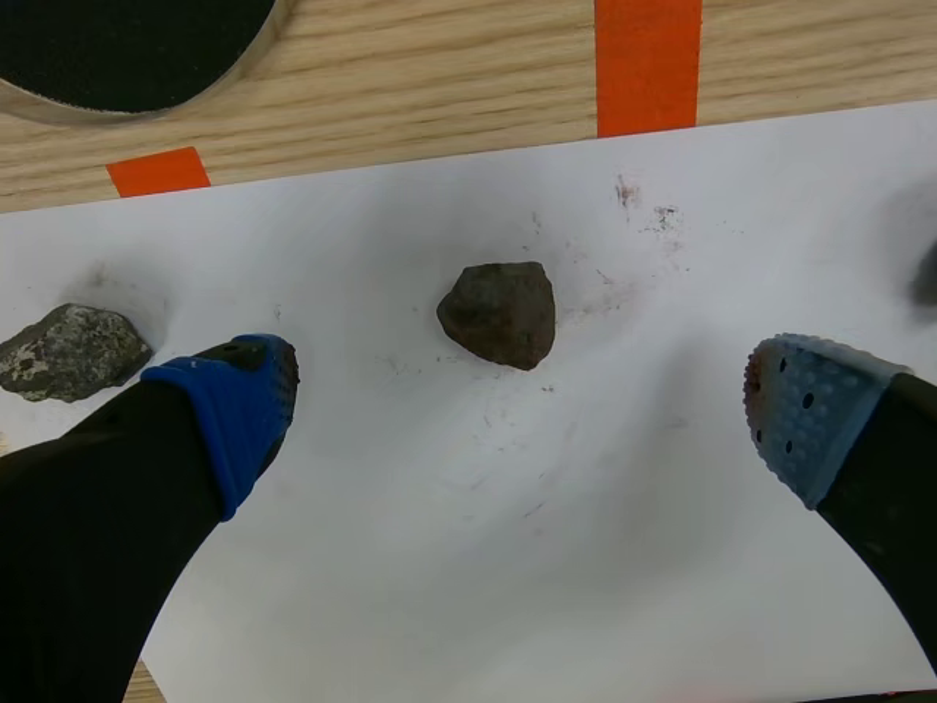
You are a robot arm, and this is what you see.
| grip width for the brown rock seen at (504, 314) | 1.0 in |
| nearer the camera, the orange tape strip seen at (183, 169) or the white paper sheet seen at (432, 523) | The orange tape strip |
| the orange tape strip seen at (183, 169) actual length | 0.8 in |
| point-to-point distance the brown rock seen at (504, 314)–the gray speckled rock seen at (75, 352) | 3.6 in |
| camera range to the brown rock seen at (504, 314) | 4.5 in |
